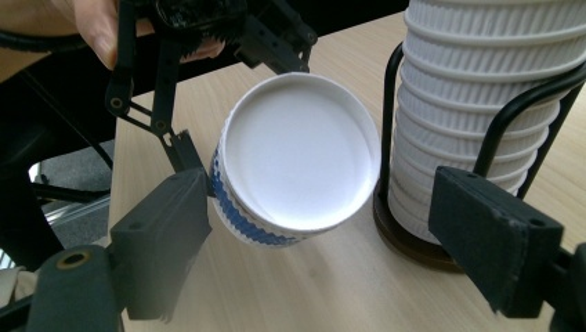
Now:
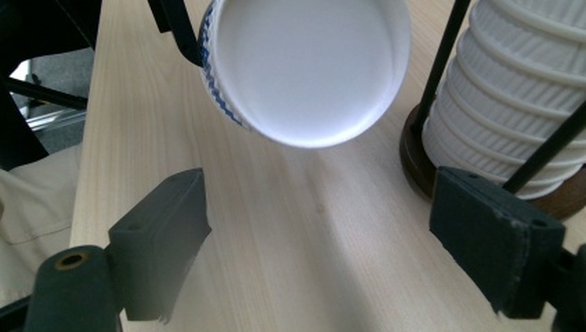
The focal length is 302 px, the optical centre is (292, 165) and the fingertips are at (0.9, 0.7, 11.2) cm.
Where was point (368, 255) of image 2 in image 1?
[356, 307]
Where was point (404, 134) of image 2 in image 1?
[374, 202]
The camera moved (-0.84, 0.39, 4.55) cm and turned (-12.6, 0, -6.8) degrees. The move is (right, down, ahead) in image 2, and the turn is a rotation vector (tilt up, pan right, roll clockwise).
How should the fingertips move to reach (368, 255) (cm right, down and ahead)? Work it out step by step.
Same point in image 1: (356, 307)
Lens distortion: small
Without the rotation = (356, 307) rotated by (12.6, 0, 6.8) degrees = (339, 238)
Parallax in x = 339 - 368 = -29 px
Pixels from centre = 339 - 292 = 47 px
Depth = (focal length * move right - pixels from centre * move ahead) / parallax = (302 * (-0.84) - 47 * 4.55) / (-29) = (-253.68 - 213.85) / (-29) = -467.53 / (-29) = 16.1 cm
Right of the camera = (x - centre x) * depth / focal length = (368 - 292) * 16.1 / 302 = 4.1 cm
Down from the camera = (y - centre y) * depth / focal length = (255 - 165) * 16.1 / 302 = 4.8 cm
Offset = (right, down, depth) - fingertips = (4.1, 4.8, 16.1) - (0.9, 0.7, 11.2) = (3.2, 4.1, 4.9) cm
Is that point where the fingertips would close? no
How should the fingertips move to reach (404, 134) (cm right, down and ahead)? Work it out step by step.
Same point in image 1: (374, 202)
Lens distortion: small
Without the rotation = (374, 202) rotated by (12.6, 0, 6.8) degrees = (373, 145)
Parallax in x = 373 - 404 = -31 px
Pixels from centre = 373 - 292 = 81 px
Depth = (focal length * move right - pixels from centre * move ahead) / parallax = (302 * (-0.84) - 81 * 4.55) / (-31) = (-253.68 - 368.55) / (-31) = -622.23 / (-31) = 20.1 cm
Right of the camera = (x - centre x) * depth / focal length = (404 - 292) * 20.1 / 302 = 7.5 cm
Down from the camera = (y - centre y) * depth / focal length = (134 - 165) * 20.1 / 302 = -2.1 cm
Offset = (right, down, depth) - fingertips = (7.5, -2.1, 20.1) - (0.9, 0.7, 11.2) = (6.6, -2.8, 8.9) cm
Is that point where the fingertips would close? no
